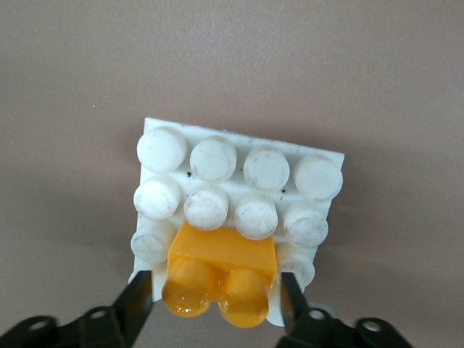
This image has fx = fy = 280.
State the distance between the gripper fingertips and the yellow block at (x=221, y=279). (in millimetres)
9 mm
